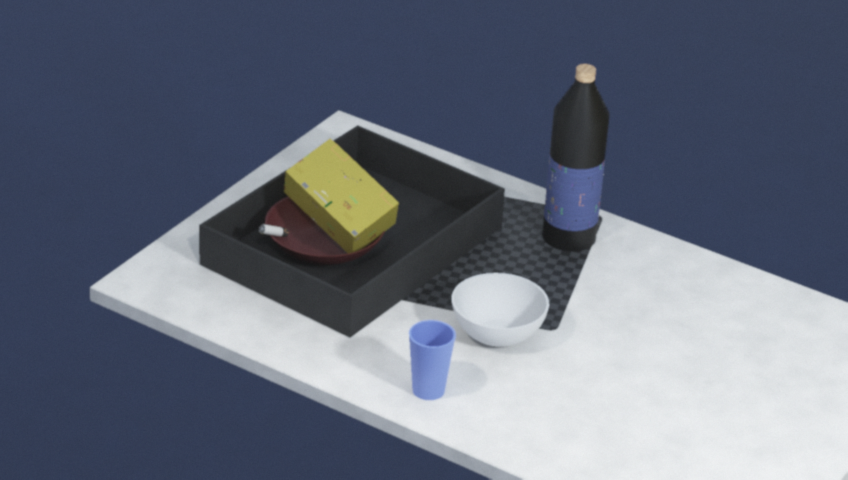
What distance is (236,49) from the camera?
242.03 inches

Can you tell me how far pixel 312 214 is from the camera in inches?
144.29

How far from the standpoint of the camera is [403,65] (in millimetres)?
6121

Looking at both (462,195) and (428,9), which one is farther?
(428,9)

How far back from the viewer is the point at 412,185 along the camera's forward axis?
3864 mm

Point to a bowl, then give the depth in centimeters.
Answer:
(499,308), 357.7 centimeters

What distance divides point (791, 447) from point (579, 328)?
398mm

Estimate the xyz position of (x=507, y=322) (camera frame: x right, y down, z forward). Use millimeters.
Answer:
(127, 126, 3562)

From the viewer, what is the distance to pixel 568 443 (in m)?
3.332

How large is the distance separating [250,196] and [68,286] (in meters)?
1.612

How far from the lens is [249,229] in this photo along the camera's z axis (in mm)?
3727

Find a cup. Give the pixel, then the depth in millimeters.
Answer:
[430, 357], 3346 millimeters

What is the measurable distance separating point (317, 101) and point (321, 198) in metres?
2.339

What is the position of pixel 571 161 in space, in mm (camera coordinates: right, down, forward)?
(231, -123, 3649)

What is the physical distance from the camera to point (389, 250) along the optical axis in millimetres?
3712

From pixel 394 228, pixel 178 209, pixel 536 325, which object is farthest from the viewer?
pixel 178 209

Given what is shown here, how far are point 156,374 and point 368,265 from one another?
1.393 metres

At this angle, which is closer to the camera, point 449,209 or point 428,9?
point 449,209

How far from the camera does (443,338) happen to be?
3.394 metres
